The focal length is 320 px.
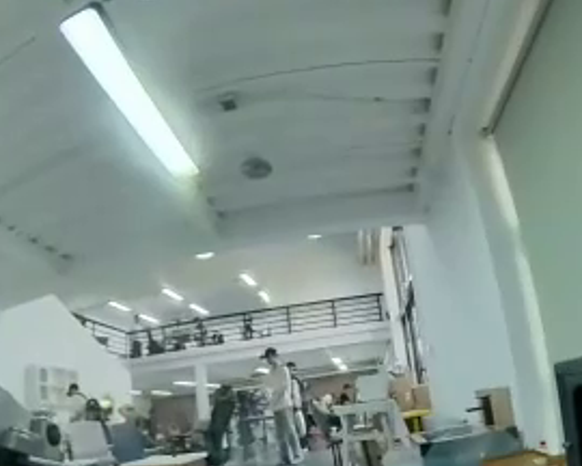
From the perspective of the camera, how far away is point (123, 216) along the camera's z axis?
3146 millimetres

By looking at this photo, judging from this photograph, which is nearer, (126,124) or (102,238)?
(126,124)

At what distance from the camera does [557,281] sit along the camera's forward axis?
1.20m

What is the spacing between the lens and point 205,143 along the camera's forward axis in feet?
8.35

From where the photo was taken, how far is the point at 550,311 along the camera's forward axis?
1229 millimetres

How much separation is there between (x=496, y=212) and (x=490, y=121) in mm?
634

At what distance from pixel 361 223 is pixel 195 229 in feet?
5.31

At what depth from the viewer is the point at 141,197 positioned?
2969 mm

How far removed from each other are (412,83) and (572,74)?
1116 mm

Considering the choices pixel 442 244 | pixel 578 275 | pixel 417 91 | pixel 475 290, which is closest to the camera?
pixel 578 275

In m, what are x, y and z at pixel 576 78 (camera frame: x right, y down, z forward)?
(1.077, -0.746, 1.040)

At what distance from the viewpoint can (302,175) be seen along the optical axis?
2930 mm

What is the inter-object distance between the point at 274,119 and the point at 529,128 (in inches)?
63.26

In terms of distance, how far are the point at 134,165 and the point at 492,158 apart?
100.13 inches

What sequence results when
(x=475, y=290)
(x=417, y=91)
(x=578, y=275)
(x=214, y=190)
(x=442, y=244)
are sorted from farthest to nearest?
(x=214, y=190), (x=442, y=244), (x=417, y=91), (x=475, y=290), (x=578, y=275)

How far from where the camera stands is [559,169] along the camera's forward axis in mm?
1200

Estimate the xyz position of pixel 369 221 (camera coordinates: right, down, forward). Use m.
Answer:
(0.720, -0.129, 3.070)

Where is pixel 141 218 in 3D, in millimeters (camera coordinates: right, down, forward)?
(-1407, -178, 3225)

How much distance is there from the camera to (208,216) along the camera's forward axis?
316.4 centimetres

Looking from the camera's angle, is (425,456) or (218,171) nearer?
(425,456)

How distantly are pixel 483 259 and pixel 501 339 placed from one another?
489 millimetres

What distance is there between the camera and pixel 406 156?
8.883ft

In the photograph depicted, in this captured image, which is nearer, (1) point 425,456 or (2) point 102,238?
(1) point 425,456
